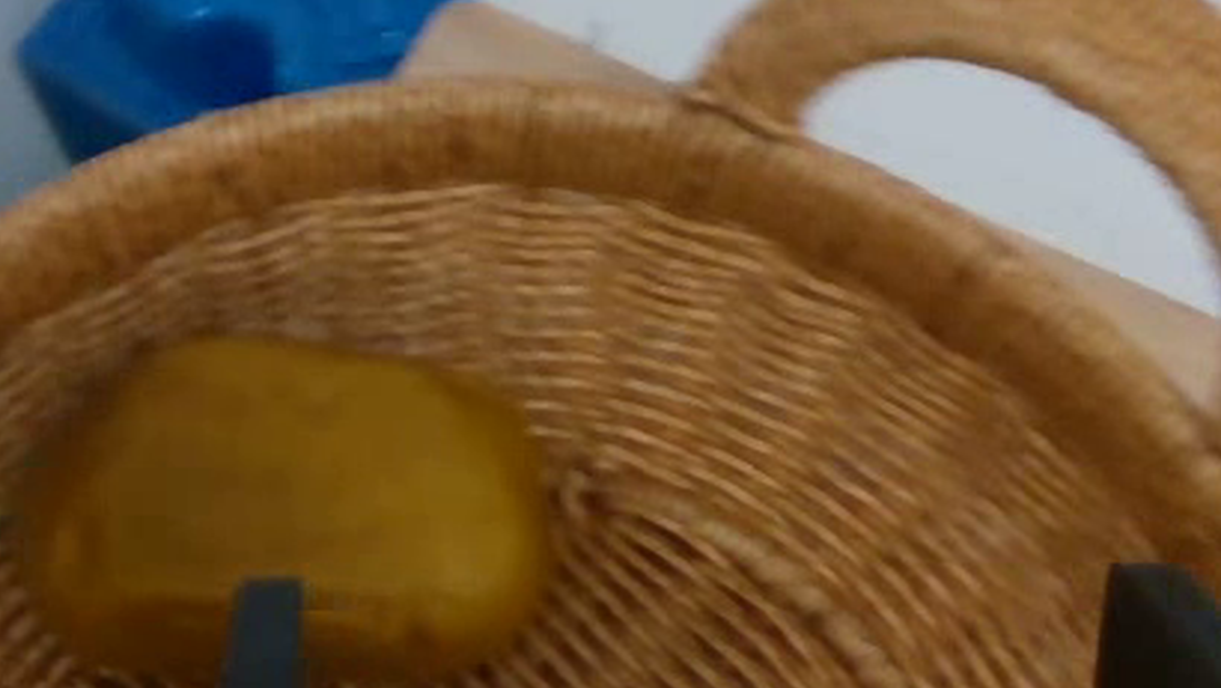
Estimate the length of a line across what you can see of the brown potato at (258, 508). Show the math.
Real size ≈ 9.1 cm
Edge pixels: (22, 504), (543, 513)
Apparent size = √((543 − 22)² + (513 − 504)²) = 521 px
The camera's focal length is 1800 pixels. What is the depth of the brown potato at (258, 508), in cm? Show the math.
Depth = focal length × real size / apparent size = 1800 × 9.1 / 521 = 31.4 cm
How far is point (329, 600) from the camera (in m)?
0.293
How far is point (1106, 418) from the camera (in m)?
0.281
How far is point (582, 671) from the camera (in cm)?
33.3
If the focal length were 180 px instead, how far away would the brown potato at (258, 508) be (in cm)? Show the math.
Depth = focal length × real size / apparent size = 180 × 9.1 / 521 = 3.1 cm
